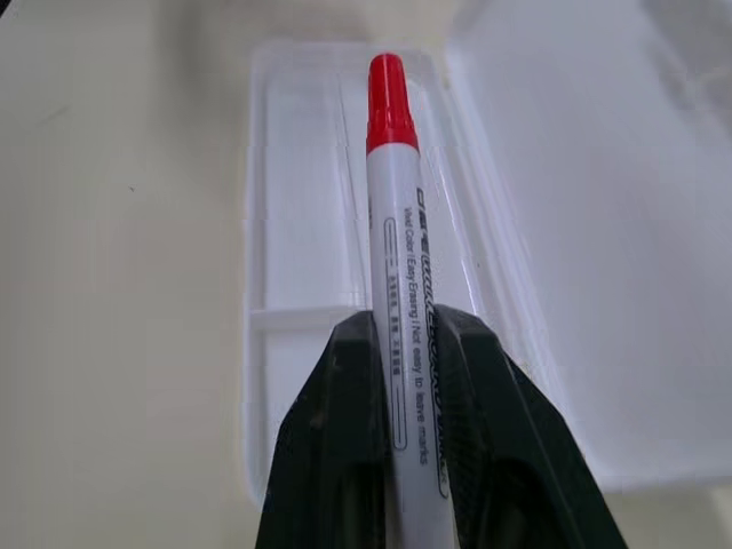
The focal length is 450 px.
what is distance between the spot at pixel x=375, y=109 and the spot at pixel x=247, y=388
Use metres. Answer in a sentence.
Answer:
It's about 0.104 m.
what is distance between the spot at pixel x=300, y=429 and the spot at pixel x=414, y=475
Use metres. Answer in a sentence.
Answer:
It's about 0.023 m.
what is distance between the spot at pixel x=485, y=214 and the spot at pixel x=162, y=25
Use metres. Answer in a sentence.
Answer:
It's about 0.200 m.
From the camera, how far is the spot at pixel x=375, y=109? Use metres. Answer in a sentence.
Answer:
It's 0.113 m away.
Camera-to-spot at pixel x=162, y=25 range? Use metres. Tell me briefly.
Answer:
Roughly 0.242 m.
